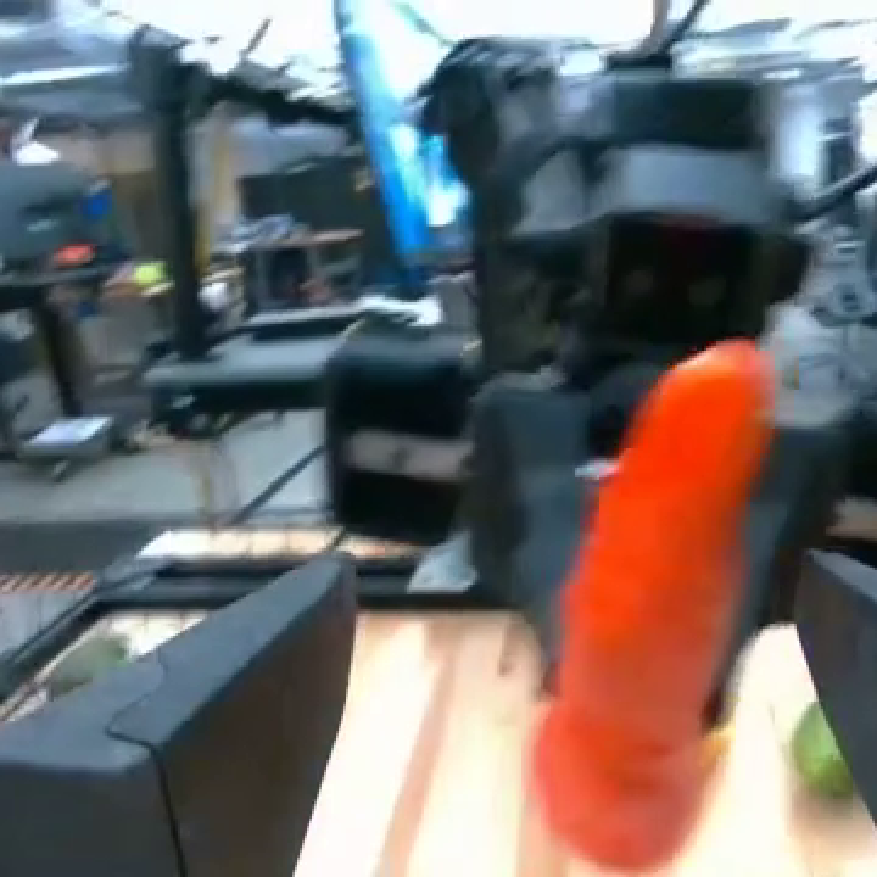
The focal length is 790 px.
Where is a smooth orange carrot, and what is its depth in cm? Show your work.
Pixel: (624, 758)
Endpoints: (568, 584), (731, 614)
Span in the image = sqrt((731 - 568)^2 + (614 - 584)^2) = 166 px
Physical span: about 3.2 cm
Depth = focal length * physical span / span in the image = 790 * 3.2 / 166 = 15.2 cm
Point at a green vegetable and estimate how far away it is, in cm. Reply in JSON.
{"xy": [812, 746], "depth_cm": 42.5}
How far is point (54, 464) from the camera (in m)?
4.085
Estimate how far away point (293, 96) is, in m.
1.129
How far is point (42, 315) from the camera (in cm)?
392.4
